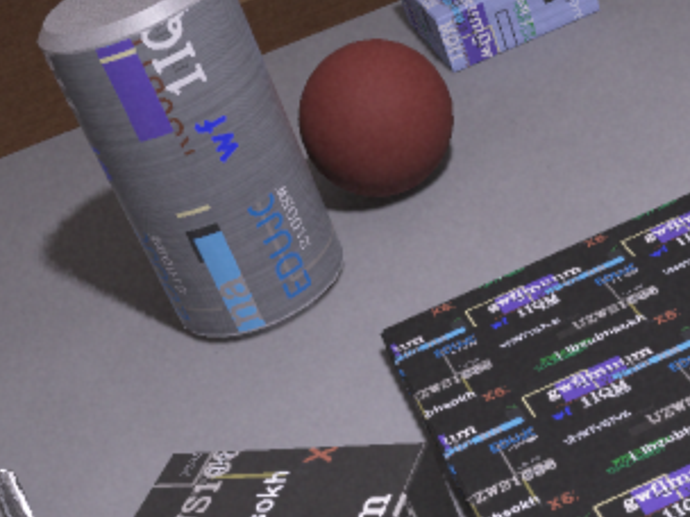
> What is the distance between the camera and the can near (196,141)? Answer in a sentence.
From where the picture was taken, the can near (196,141) is about 17.8 inches away.
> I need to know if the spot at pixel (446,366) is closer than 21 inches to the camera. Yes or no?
yes
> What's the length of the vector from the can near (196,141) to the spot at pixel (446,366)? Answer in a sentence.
Going straight from the can near (196,141) to the spot at pixel (446,366) covers 4.4 inches.
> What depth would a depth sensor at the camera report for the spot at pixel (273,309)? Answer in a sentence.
The distance between the lens and the spot at pixel (273,309) is 19.1 inches.
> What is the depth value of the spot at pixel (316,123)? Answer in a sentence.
The picture puts the spot at pixel (316,123) at a depth of 20.5 inches.
